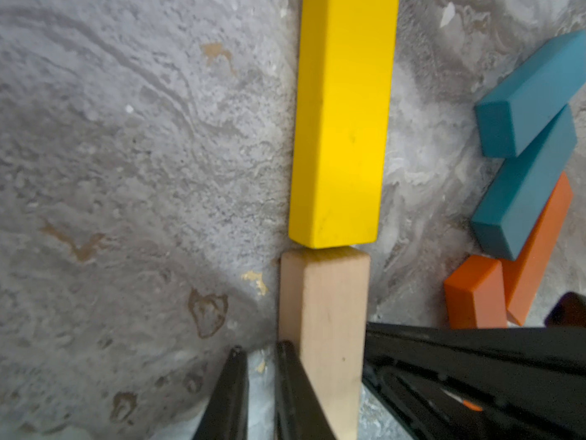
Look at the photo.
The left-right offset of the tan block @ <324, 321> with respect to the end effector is 2cm right.
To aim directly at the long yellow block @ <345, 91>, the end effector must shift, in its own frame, up.
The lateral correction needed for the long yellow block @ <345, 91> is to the right.
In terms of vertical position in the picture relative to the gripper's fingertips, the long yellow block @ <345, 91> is further up.
